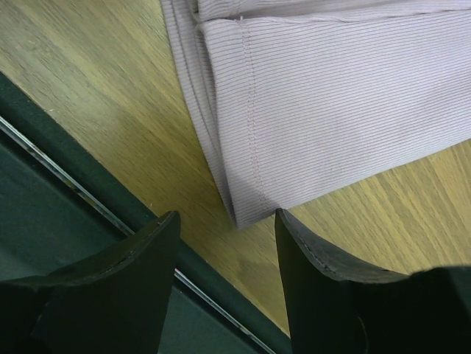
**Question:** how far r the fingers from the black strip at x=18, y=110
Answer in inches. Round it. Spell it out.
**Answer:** four inches

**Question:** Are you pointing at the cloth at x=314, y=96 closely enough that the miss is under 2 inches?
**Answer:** no

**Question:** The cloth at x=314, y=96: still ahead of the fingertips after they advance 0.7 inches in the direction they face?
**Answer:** yes

